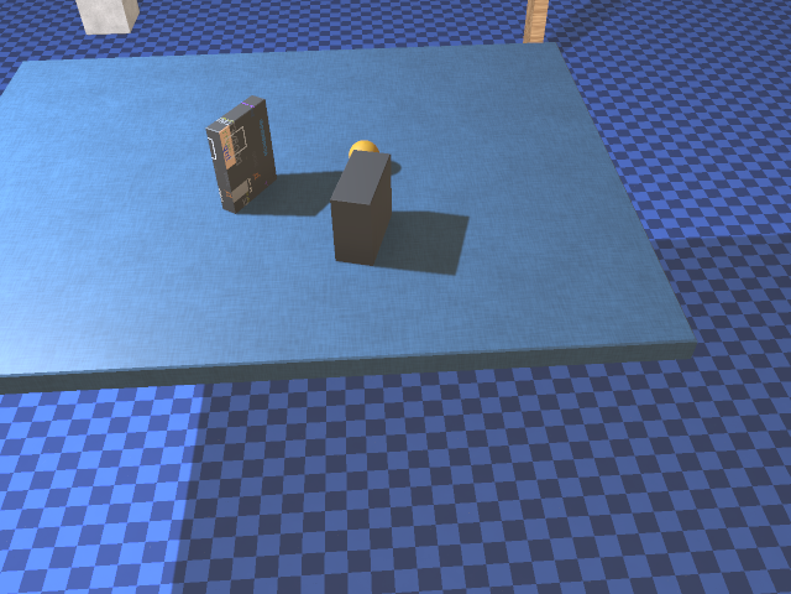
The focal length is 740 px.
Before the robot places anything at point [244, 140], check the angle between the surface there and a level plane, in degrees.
90°
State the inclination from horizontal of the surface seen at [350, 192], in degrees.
0°
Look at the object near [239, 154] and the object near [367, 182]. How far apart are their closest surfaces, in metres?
0.123 m
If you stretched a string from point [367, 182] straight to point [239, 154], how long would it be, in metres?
0.171 m
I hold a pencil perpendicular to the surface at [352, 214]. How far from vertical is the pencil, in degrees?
90°
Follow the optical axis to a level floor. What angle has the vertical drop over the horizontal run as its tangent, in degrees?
44°
